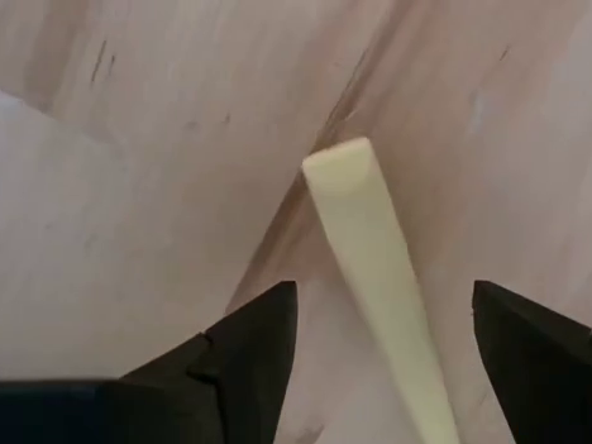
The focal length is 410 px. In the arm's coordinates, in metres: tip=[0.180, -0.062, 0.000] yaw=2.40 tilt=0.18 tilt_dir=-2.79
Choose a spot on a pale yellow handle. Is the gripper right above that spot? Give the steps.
Pale yellow handle: pixel (342, 170)
Going straight down, the gripper lands at: (387, 301)
Gap right in the picture: about -0.012 m
Gap up in the picture: about 0.035 m
Picture right, in the arm's axes = (cos(yaw), sin(yaw)) = (cos(2.40), sin(2.40)) = (-0.737, 0.675)
Picture up, in the arm's axes = (-sin(yaw), cos(yaw)) = (-0.675, -0.737)
Move = gap right * picture right + gap up * picture up = -0.012 * (-0.737, 0.675) + 0.035 * (-0.675, -0.737) = (-0.015, -0.034) m
New position = tip + move = (0.180, -0.062) + (-0.015, -0.034) = (0.165, -0.096) m
Length of the move = sqrt((-0.015)^2 + (-0.034)^2) = 0.037 m
Lined up (within 0.02 m)? 0.037 >= 0.02, so no
